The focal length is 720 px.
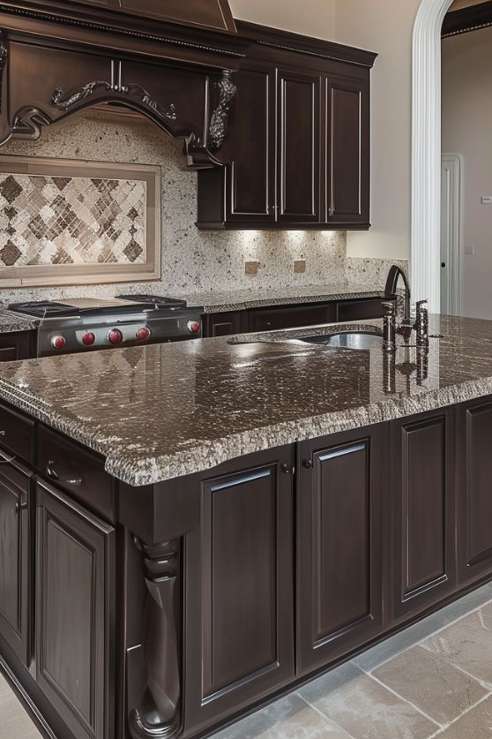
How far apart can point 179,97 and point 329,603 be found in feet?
9.98

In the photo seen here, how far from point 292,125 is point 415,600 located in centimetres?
355

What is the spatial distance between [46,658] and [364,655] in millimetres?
1010

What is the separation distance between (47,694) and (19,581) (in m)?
0.31

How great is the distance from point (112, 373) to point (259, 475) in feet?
2.23

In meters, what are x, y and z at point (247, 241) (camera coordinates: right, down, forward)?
(0.02, -0.98, 5.29)

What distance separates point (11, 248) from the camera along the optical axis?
4189 mm

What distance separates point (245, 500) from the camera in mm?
1930

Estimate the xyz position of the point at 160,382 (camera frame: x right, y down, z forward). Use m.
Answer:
(-0.25, 0.02, 2.20)

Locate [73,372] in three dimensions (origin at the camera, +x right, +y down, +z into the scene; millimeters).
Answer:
(-540, -12, 2362)

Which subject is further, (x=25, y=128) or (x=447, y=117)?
(x=447, y=117)

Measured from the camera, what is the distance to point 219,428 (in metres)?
1.67

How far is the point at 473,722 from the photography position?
7.13 feet

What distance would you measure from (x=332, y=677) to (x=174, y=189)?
3.33 meters

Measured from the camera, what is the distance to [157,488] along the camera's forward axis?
158 cm

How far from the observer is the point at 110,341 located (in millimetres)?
3914

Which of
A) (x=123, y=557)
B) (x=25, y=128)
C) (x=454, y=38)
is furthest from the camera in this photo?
(x=454, y=38)

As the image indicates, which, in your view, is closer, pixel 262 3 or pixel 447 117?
pixel 262 3

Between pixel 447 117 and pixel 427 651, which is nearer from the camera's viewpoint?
pixel 427 651

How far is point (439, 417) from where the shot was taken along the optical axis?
234 centimetres

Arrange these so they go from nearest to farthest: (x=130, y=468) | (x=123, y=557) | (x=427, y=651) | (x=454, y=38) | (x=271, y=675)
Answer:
(x=130, y=468)
(x=123, y=557)
(x=271, y=675)
(x=427, y=651)
(x=454, y=38)

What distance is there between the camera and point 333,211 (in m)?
5.31

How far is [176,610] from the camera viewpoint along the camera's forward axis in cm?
177
